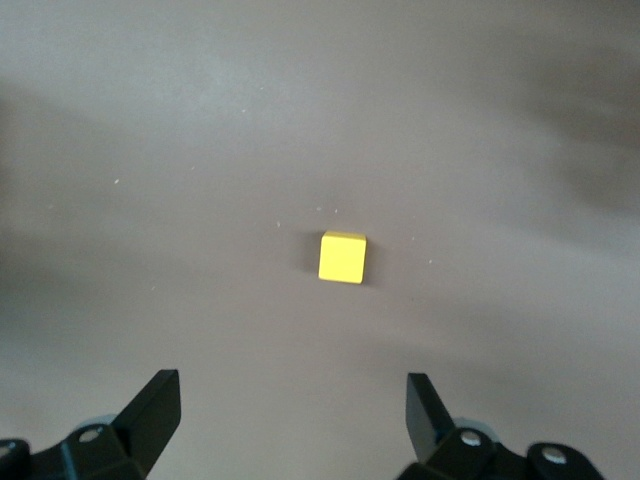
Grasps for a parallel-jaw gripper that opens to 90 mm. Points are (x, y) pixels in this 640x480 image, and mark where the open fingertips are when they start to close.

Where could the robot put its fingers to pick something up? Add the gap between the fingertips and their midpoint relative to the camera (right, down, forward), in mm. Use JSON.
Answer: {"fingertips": [[315, 251], [372, 258]], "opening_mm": 69, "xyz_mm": [26, 16, 467]}

